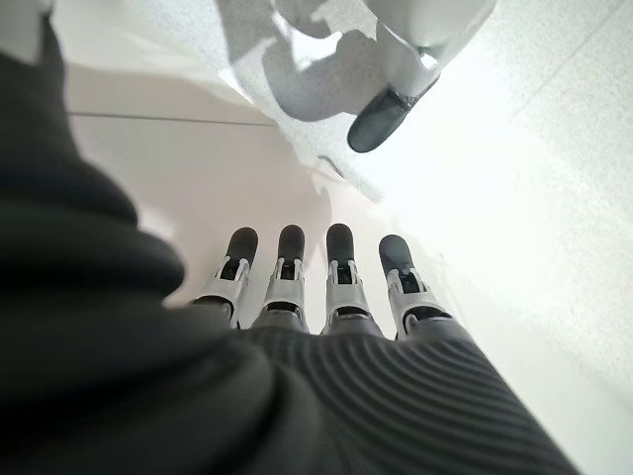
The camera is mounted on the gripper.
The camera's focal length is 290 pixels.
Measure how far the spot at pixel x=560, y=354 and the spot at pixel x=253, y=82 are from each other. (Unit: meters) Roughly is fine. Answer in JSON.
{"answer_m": 0.79}
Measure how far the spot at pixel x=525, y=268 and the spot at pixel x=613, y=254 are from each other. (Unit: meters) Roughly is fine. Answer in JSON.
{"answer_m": 0.14}
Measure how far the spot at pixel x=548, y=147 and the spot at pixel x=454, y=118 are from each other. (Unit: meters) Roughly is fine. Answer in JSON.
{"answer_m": 0.16}
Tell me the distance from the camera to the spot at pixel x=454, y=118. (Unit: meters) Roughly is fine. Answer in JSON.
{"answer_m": 0.50}
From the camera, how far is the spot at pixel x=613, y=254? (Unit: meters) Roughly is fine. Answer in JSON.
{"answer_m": 0.51}
